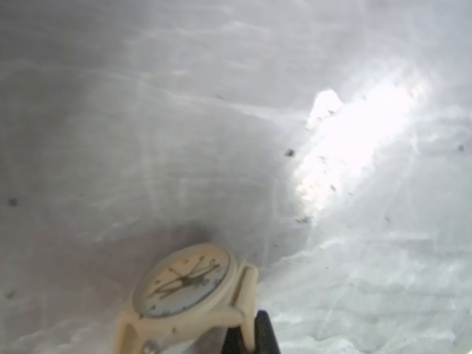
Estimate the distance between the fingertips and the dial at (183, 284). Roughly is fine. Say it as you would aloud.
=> three centimetres
